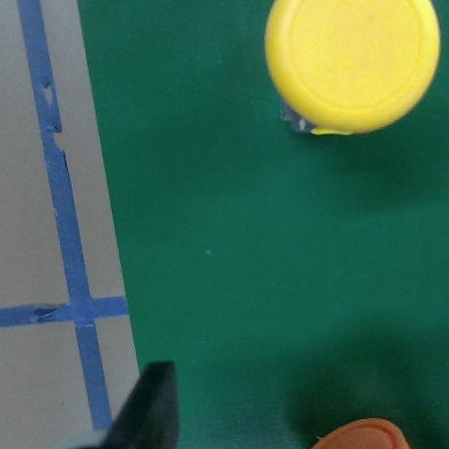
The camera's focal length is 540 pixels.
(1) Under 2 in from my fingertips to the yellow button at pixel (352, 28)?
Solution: no
